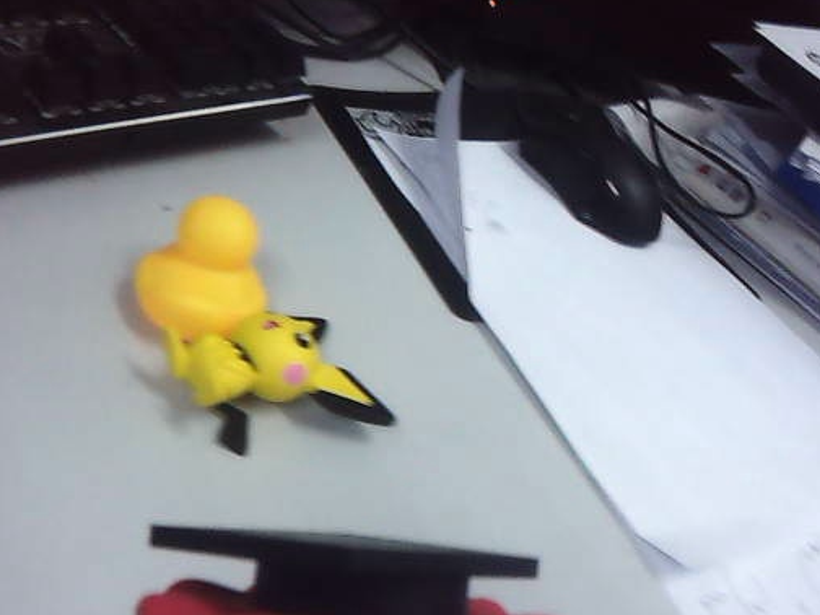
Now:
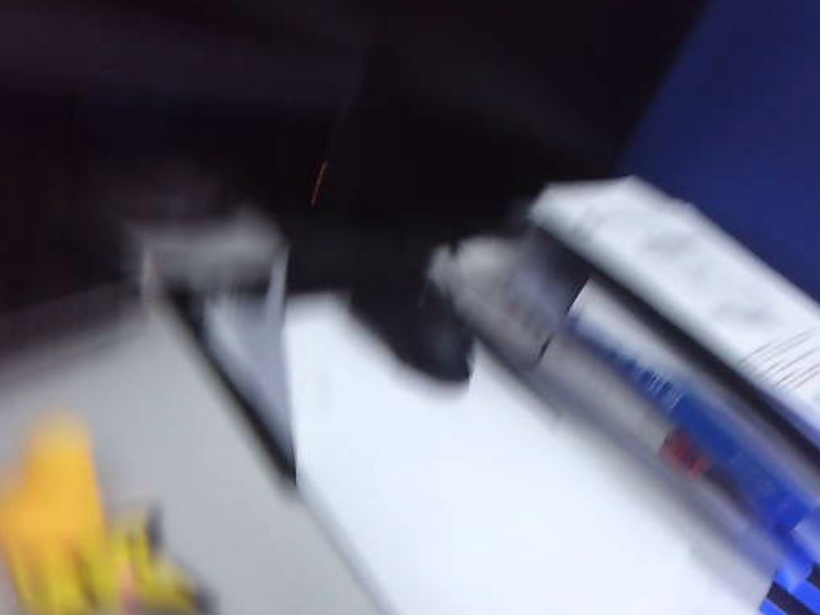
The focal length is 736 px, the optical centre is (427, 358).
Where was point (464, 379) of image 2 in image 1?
[652, 234]
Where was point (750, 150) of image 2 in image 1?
out of view
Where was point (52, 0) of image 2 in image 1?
out of view
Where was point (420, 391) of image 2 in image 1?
[600, 241]
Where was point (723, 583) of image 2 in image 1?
out of view
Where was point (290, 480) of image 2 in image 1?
[461, 306]
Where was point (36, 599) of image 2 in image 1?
[192, 367]
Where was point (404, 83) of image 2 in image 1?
out of view
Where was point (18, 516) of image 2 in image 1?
[174, 278]
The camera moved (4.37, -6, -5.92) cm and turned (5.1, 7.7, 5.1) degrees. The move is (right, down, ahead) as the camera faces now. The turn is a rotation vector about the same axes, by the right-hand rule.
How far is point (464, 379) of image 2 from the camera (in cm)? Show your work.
Same point in image 1: (652, 234)
Lens distortion: small
Without the rotation = (652, 234) rotated by (-5.1, -7.7, -5.1) degrees = (537, 289)
Parallax in y = 289 - 379 = -90 px
Pixels from centre = 289 - 358 = -69 px
Depth = (focal length × move down - pixels from centre × move ahead) / parallax = (736 × (-6) - (-69) × (-5.92)) / (-90) = (-4416 - 408.48) / (-90) = -4824.48 / (-90) = 53.6 cm
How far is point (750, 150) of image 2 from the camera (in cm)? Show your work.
Same point in image 1: out of view, so can't triangulate
Depth ≈ 71.0 cm
